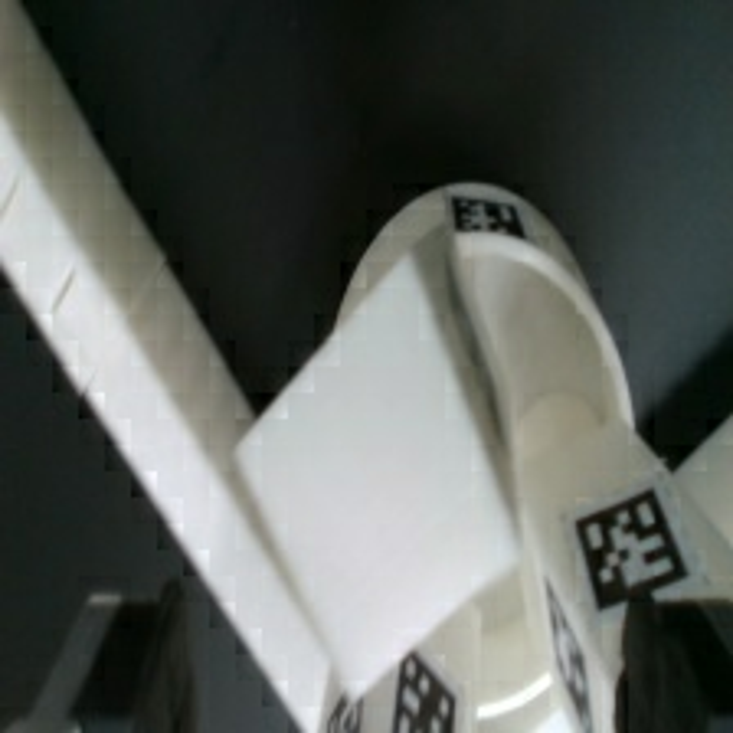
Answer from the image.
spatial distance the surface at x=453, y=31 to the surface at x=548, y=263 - 5.0 cm
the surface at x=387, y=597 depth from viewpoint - 9.0 cm
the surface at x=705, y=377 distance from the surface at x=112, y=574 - 23.3 cm
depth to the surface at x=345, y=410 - 8.3 cm
